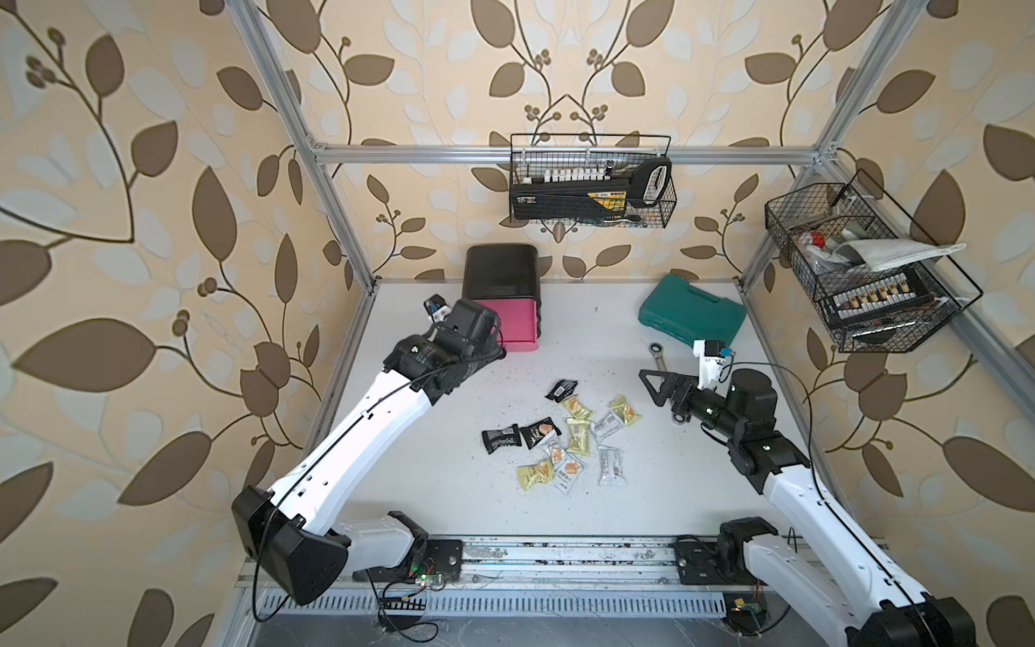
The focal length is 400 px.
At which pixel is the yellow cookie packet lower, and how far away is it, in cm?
(529, 475), 83.7 cm
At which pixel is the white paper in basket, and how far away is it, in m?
(880, 254), 0.647 m
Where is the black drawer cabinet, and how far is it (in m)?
(492, 271), 1.073 m
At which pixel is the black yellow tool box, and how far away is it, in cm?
(618, 197), 83.3 cm
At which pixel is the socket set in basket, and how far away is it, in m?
(901, 290), 0.663 m
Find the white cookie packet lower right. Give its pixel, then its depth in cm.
(611, 474), 84.6 cm
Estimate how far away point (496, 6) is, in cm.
73.5
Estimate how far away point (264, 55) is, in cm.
77.0
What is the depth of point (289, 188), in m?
0.90
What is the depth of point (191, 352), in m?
0.64
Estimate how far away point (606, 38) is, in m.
0.77
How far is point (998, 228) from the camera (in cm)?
58.6
